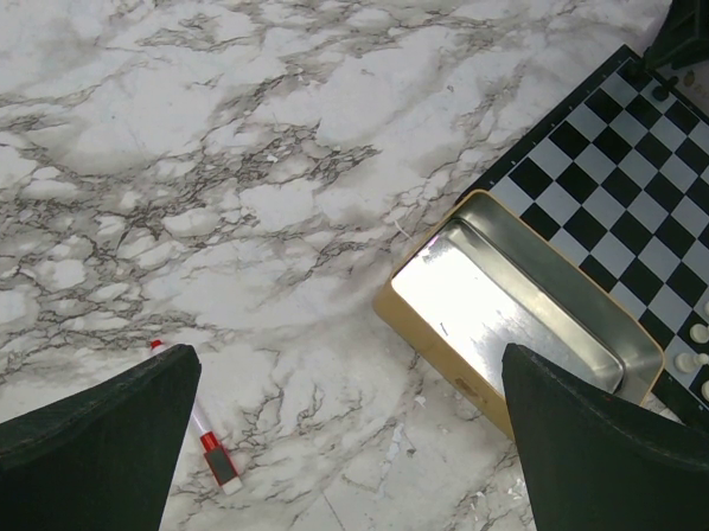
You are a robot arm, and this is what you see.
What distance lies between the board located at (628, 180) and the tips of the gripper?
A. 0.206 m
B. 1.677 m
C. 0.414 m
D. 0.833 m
C
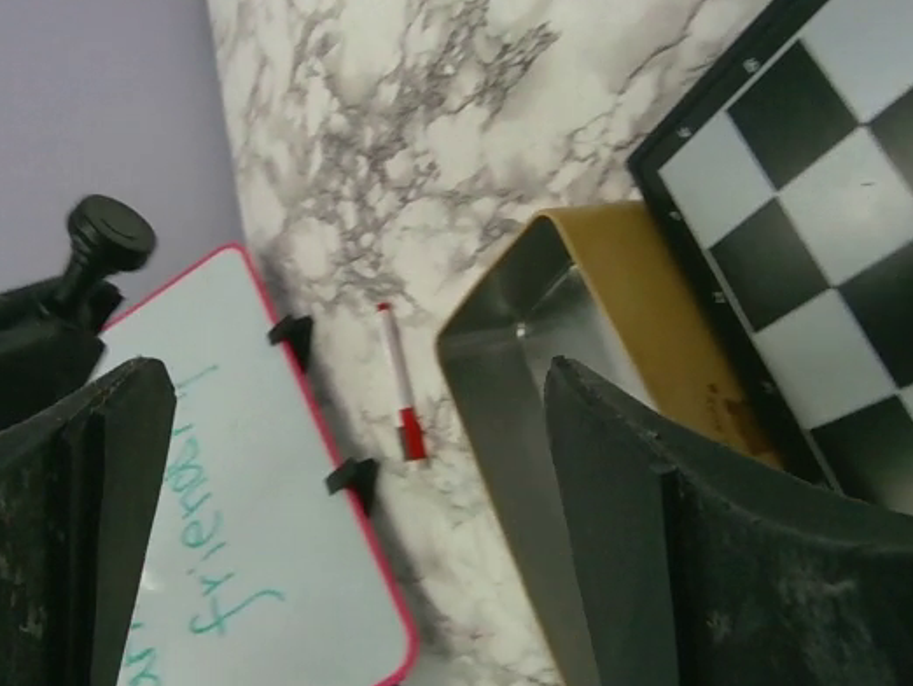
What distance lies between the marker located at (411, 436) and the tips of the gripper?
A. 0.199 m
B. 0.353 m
B
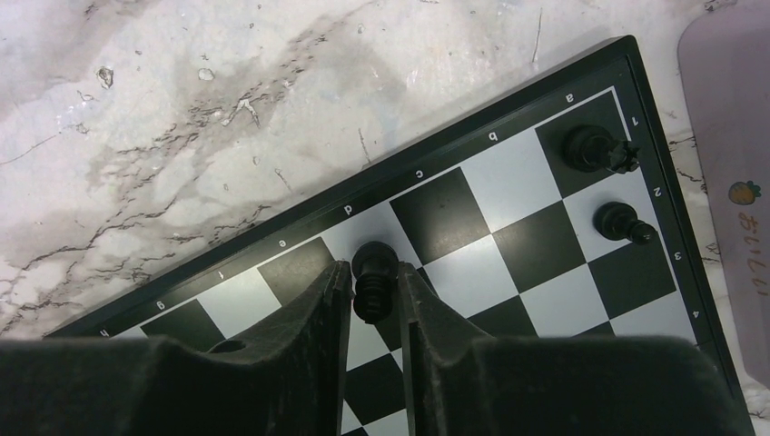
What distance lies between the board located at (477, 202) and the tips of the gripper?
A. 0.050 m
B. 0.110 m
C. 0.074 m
A
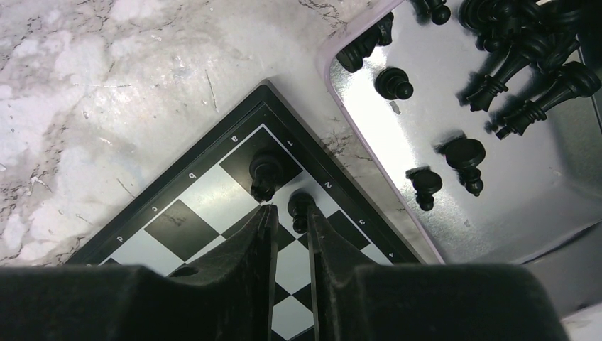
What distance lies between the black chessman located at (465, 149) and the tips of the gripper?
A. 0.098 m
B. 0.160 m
A
